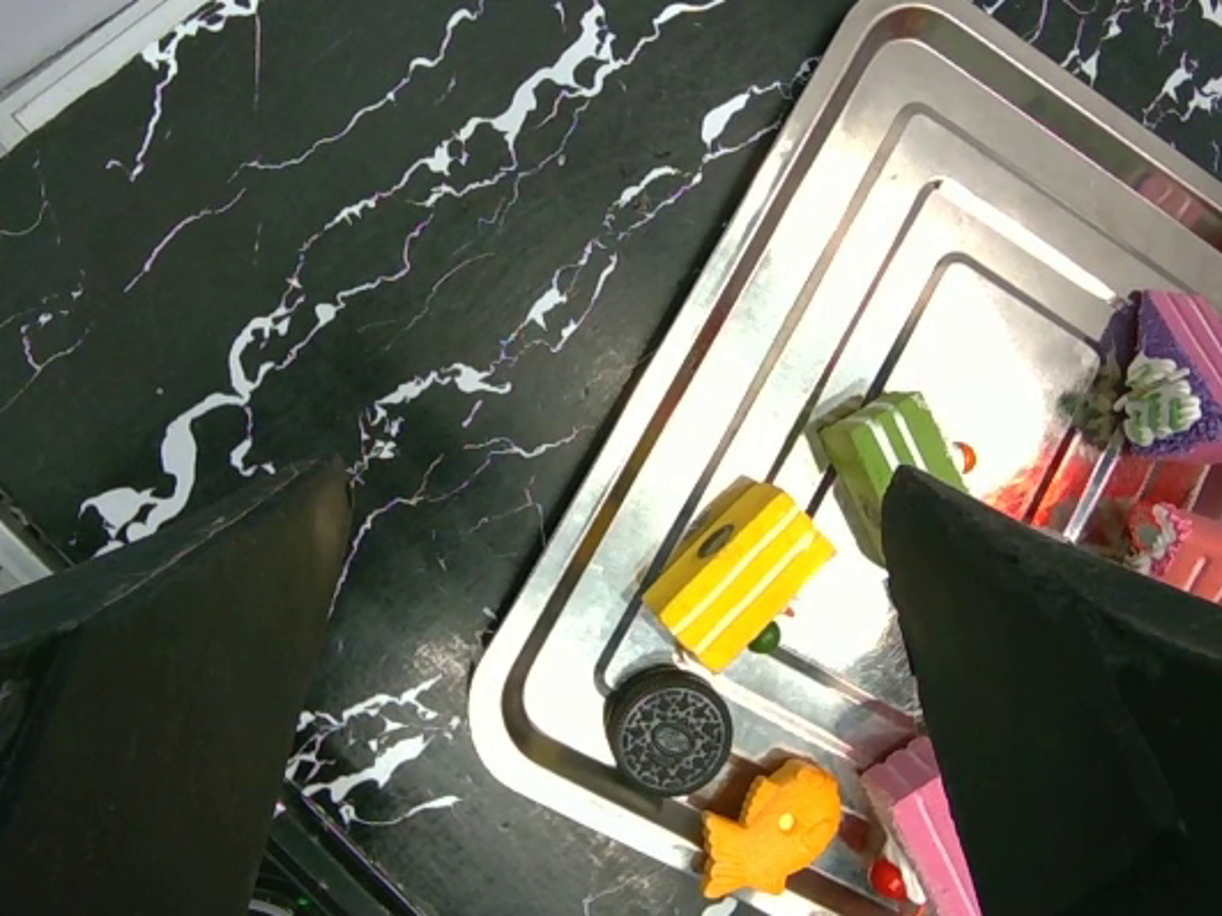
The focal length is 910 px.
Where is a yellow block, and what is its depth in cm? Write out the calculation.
Location: (737, 571)
Edge pixels: (675, 635), (800, 510)
Size in pixels = √((800 - 675)² + (635 - 510)²) = 177 px
Physical size ≈ 6.3 cm
Distance from the camera = focal length · physical size / size in pixels = 910 · 6.3 / 177 = 32.4 cm
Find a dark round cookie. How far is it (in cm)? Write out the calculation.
Location: (670, 730)
Edge pixels: (668, 668), (668, 795)
Size in pixels = 795 - 668 = 127 px
Physical size ≈ 4.6 cm
Distance from the camera = focal length · physical size / size in pixels = 910 · 4.6 / 127 = 33.0 cm
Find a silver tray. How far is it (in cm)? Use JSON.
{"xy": [946, 224], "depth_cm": 36.7}
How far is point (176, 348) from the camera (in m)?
0.314
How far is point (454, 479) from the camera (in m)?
0.331
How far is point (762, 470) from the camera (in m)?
0.351
